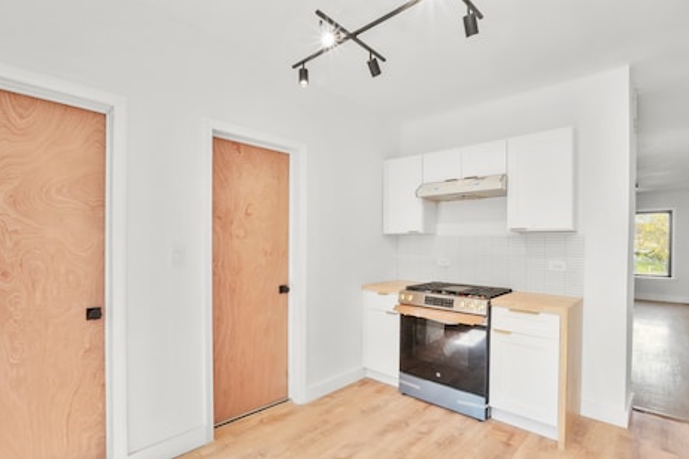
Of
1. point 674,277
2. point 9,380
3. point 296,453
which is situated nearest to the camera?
point 9,380

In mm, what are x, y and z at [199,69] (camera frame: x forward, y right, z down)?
(2496, -963, -1065)

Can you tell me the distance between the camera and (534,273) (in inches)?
122

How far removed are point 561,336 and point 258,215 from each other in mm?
2358

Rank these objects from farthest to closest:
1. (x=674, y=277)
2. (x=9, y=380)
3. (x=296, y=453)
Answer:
(x=674, y=277) → (x=296, y=453) → (x=9, y=380)

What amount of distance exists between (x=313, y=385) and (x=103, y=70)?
2.67 meters

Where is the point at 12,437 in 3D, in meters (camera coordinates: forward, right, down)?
(1.87, -1.69, 1.07)

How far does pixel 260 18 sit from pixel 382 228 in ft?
7.21

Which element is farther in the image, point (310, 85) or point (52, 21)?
point (310, 85)

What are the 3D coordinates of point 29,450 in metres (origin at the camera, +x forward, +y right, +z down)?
(1.91, -1.65, 1.17)

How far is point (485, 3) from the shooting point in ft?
6.91

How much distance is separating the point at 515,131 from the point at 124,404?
3.63 m

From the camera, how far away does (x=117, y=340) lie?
6.86 feet

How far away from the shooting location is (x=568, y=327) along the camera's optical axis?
239 cm

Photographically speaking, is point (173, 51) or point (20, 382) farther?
point (173, 51)

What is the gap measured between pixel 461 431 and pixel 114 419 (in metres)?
2.26

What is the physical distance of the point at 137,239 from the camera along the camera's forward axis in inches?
85.9

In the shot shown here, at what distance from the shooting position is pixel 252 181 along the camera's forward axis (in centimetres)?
288

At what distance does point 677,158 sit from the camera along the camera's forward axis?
221 inches

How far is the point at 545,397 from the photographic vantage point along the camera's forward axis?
2416 mm

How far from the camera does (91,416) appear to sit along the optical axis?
210cm

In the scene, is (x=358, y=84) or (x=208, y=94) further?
(x=358, y=84)

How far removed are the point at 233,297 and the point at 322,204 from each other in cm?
110
